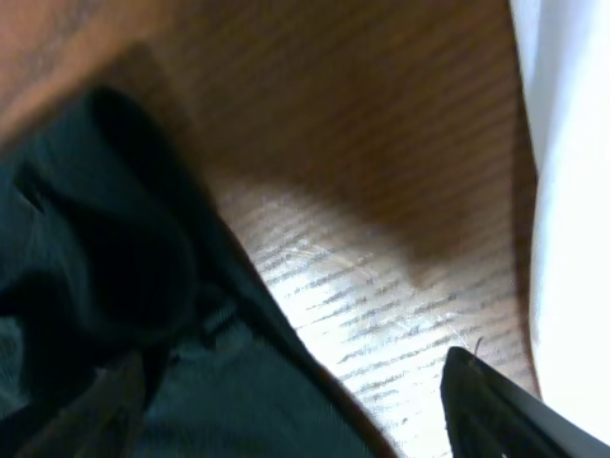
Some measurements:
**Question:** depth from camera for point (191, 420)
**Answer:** approximately 0.131 m

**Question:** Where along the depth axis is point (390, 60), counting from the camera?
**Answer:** approximately 0.097 m

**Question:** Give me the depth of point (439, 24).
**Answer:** approximately 0.094 m

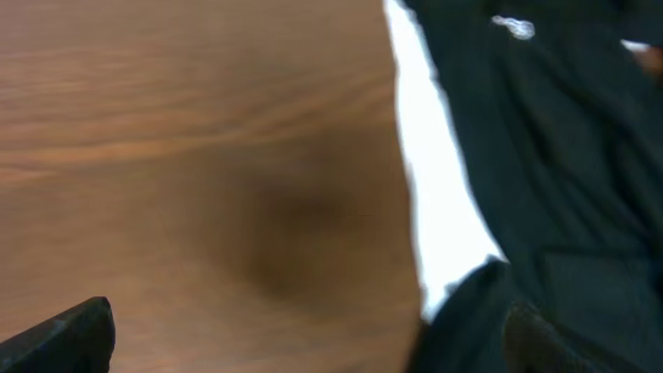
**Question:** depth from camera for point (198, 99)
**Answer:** approximately 0.331 m

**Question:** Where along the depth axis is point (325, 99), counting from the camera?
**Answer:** approximately 0.350 m

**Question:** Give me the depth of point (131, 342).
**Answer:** approximately 0.247 m

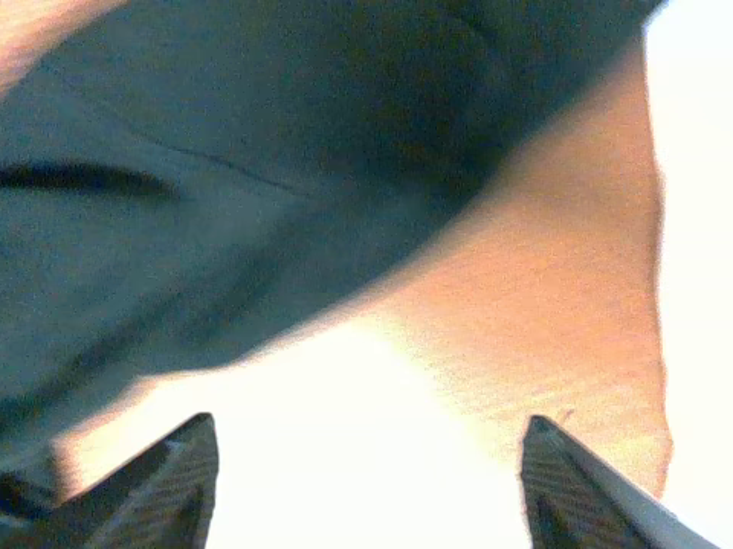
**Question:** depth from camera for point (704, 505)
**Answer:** approximately 0.216 m

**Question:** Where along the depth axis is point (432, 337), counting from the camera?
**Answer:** approximately 0.232 m

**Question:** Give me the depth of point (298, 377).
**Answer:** approximately 0.235 m

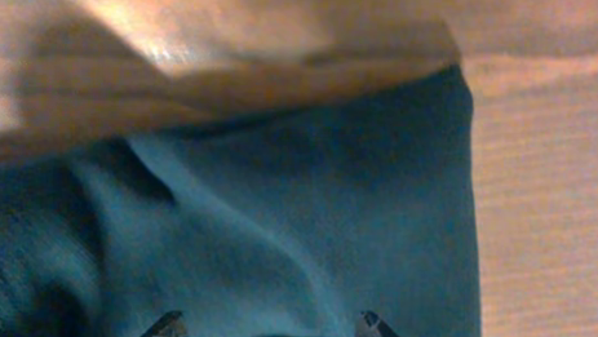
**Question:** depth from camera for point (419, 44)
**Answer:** approximately 0.160 m

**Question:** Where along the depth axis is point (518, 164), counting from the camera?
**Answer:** approximately 0.176 m

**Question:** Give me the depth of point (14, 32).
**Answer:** approximately 0.146 m

